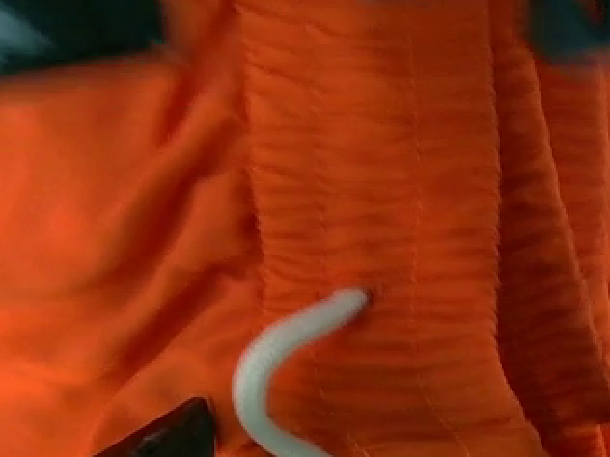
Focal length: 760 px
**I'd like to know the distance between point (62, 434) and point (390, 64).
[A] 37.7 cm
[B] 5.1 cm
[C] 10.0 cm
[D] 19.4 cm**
C

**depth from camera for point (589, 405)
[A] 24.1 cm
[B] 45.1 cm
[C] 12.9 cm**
C

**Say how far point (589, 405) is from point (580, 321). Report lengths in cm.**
1.6 cm.

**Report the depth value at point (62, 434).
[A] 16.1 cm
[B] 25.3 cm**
A

